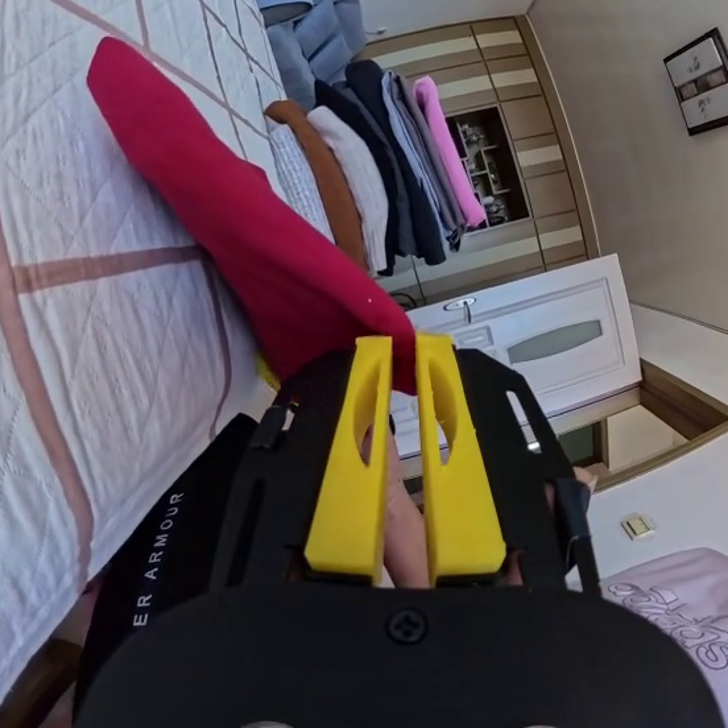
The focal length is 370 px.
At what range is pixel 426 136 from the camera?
531 millimetres

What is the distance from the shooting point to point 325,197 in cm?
59.1

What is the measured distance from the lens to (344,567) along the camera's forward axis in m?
0.064

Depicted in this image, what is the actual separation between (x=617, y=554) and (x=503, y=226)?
311.2cm

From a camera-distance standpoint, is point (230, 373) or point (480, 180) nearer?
point (230, 373)

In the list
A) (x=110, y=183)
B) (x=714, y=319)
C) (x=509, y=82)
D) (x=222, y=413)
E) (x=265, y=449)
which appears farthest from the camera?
(x=509, y=82)

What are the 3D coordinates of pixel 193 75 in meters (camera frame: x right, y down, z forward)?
(-0.201, -0.320, 0.315)

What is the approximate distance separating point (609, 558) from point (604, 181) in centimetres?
323.2

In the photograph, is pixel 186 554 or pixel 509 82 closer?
pixel 186 554

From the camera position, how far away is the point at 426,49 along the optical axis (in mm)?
2863

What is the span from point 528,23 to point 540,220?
2.232 m

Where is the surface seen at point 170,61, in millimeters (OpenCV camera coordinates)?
(-204, -300, 267)

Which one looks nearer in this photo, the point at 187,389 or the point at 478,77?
the point at 187,389

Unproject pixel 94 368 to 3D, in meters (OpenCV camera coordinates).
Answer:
(-0.139, 0.004, 0.162)

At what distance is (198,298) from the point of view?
27.5 centimetres

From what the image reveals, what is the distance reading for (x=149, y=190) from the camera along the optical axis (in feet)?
0.748

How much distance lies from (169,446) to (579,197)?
4.124 metres

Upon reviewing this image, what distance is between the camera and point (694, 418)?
62.32 inches

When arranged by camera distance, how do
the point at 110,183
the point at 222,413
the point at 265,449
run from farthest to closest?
the point at 222,413, the point at 110,183, the point at 265,449

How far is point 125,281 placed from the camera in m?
0.197

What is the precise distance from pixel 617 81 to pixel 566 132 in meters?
0.979

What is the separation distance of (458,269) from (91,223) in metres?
3.617

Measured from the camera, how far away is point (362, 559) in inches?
2.53
